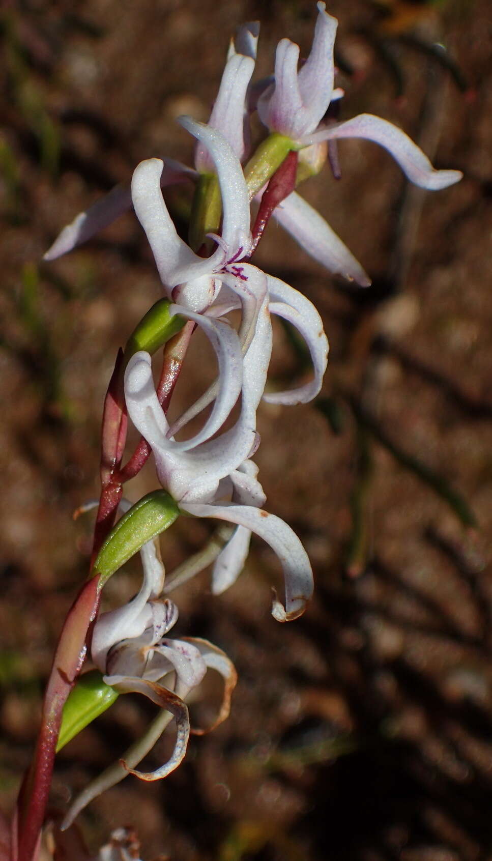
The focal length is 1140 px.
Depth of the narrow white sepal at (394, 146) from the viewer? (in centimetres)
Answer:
9.7 centimetres.
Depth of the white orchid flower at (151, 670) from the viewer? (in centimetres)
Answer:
9.5 centimetres.
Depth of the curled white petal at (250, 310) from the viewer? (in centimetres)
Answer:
8.5 centimetres.
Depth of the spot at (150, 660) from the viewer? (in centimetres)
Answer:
9.6 centimetres.
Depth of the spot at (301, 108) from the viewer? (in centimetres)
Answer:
9.3 centimetres.
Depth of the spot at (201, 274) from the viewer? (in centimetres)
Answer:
8.5 centimetres.
